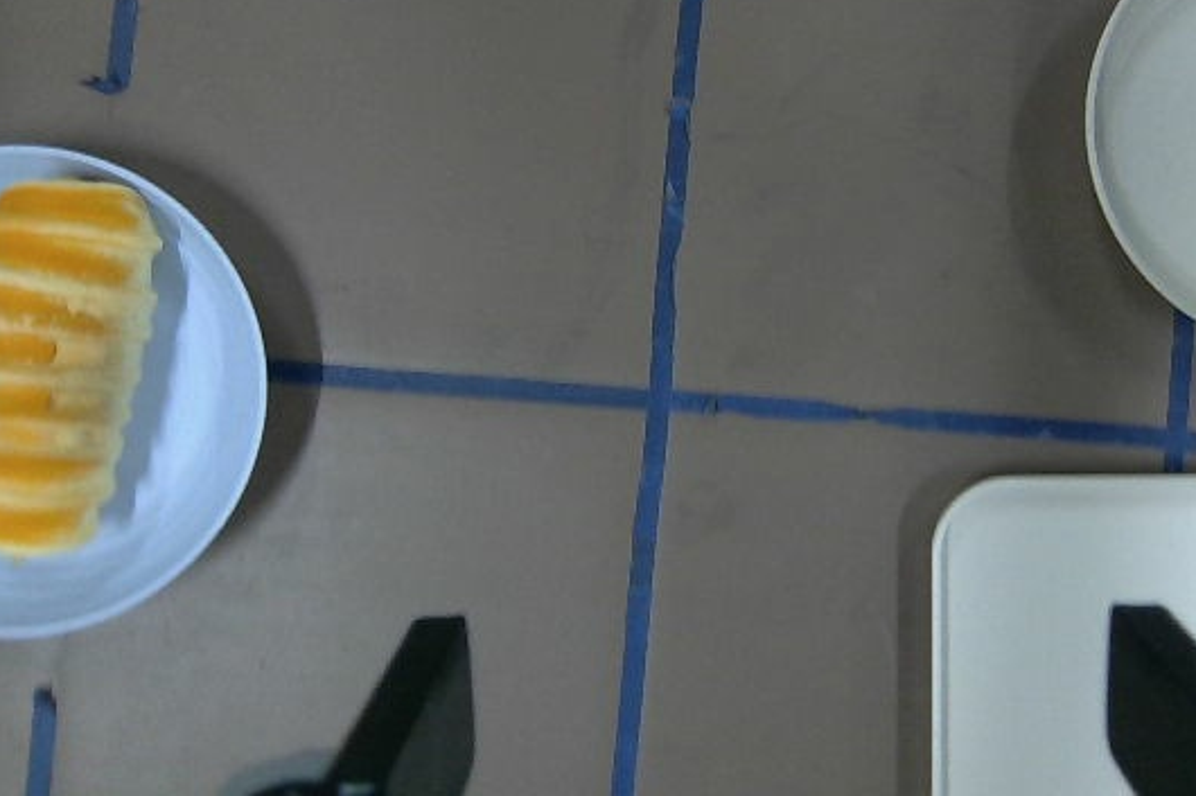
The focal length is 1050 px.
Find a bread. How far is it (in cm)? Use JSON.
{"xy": [71, 244], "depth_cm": 41.2}
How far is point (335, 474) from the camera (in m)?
0.45
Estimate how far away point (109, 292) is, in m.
0.41
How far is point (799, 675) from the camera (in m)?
0.46
